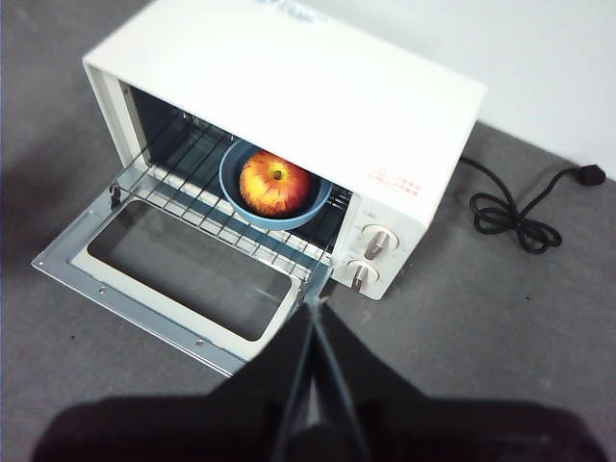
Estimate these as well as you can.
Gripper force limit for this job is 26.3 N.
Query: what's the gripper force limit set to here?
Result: The gripper force limit is 26.3 N.
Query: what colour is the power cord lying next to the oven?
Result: The power cord is black.
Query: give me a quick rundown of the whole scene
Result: A toaster oven sits on a dark grey surface with its door hanging open. Inside, a bowl holding an apple rests on the rack, and two knobs are on the front to the right of the opening. A power cord lies bundled on the surface to the right, with its plug loose.
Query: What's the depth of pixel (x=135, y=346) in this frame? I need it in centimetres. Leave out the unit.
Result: 48.0
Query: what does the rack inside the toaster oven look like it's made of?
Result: Metal wire
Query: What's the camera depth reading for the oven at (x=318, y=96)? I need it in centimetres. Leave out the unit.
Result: 42.3
